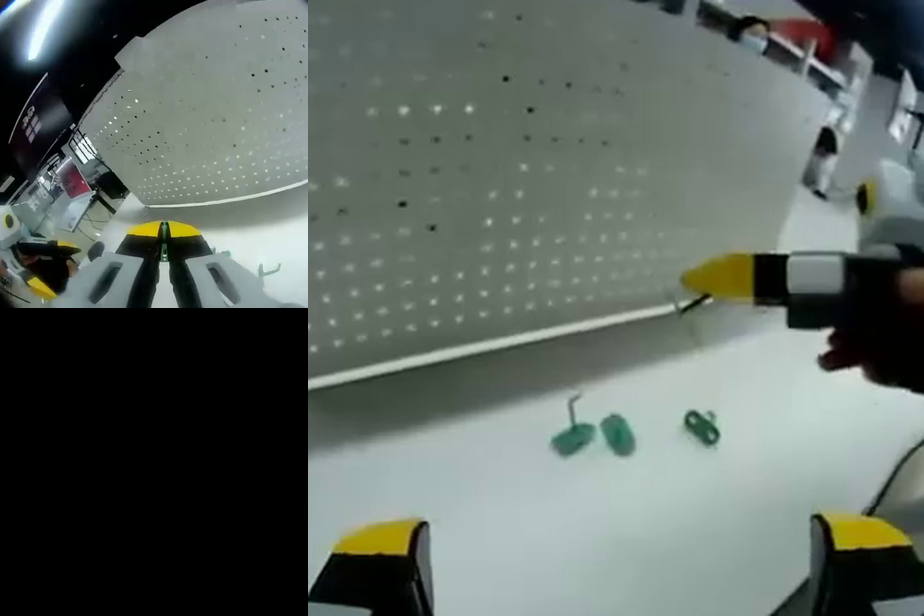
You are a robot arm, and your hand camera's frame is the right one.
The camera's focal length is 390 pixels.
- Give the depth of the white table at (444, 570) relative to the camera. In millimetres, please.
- Close to 223 mm.
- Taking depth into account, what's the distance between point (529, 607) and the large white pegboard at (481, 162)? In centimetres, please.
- Close to 34.7 cm.
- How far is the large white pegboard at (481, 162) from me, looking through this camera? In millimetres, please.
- I'd say 299 mm.
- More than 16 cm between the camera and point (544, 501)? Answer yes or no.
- yes
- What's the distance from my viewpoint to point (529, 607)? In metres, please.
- Its depth is about 0.217 m.
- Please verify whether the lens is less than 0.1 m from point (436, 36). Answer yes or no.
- no
